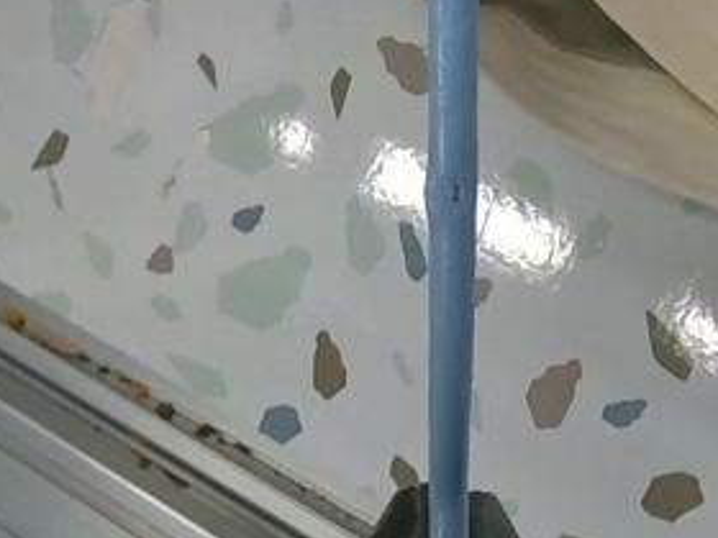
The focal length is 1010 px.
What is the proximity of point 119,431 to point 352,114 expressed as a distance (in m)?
0.133

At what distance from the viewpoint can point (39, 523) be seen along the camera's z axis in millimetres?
354

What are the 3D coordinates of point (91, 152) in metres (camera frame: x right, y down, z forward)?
(-0.080, -0.034, 0.321)

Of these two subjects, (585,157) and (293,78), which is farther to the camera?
(293,78)

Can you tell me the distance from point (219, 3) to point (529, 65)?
0.363 ft

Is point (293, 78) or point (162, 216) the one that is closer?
point (293, 78)

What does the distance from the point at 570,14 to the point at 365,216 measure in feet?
0.289

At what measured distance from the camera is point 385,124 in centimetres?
27.0

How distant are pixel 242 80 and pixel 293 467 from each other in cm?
11.1

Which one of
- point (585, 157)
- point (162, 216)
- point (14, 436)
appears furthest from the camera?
point (14, 436)

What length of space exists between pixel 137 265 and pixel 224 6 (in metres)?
0.082

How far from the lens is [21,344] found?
0.349 metres

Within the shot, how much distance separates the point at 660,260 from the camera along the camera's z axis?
23.8 centimetres

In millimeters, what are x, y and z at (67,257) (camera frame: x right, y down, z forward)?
(-91, -3, 332)

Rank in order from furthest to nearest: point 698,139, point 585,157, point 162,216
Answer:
point 162,216
point 585,157
point 698,139

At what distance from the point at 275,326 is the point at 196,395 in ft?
0.127

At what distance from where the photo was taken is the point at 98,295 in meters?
0.328

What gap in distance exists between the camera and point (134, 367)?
0.325m

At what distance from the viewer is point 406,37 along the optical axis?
0.264 meters

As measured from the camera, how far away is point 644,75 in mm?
208

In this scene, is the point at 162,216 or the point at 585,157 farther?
the point at 162,216

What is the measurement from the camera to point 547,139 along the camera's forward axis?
0.815 feet

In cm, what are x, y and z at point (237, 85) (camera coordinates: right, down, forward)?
(-3.3, -5.0, 29.2)
